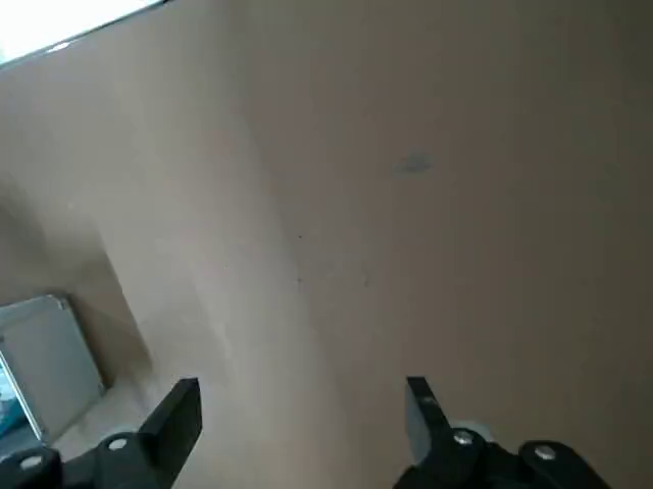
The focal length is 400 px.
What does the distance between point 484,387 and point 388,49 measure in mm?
440

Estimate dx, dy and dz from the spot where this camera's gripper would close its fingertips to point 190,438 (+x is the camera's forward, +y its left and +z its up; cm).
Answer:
(-2.4, 3.8, -1.0)

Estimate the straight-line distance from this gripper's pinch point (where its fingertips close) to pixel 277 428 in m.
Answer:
0.448

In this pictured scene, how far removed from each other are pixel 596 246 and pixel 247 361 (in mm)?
464

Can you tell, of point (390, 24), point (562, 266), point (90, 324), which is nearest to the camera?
point (390, 24)

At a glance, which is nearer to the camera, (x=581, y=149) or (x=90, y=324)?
(x=581, y=149)

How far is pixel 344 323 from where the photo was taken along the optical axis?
513 millimetres

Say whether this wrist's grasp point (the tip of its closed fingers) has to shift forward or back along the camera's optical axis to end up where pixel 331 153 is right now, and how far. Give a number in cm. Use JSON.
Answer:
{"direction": "forward", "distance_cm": 31.5}

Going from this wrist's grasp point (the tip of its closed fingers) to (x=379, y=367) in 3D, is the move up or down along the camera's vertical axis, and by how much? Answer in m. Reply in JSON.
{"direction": "down", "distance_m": 0.106}

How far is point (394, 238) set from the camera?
19.17 inches

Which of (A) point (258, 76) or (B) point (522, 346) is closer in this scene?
(A) point (258, 76)

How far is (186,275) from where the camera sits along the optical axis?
514mm

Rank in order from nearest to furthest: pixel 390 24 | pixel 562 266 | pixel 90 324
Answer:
pixel 390 24, pixel 562 266, pixel 90 324

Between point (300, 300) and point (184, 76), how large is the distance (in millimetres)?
305

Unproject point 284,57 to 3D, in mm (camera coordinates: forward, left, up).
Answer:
(453, 50, 218)

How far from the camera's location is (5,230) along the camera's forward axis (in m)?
0.517

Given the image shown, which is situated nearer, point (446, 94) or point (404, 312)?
point (446, 94)

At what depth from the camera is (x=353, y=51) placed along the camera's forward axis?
447 millimetres

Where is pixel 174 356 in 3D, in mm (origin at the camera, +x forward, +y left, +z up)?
(539, 209, -151)

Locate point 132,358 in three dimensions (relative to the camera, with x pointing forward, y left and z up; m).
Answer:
(0.543, 0.271, -0.155)

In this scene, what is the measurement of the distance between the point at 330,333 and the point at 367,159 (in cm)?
22.8

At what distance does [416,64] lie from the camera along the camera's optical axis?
1.461ft

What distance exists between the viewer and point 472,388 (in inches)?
20.51

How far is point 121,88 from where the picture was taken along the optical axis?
0.471 meters

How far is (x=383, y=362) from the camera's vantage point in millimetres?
521

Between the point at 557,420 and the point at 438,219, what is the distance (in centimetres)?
31.9
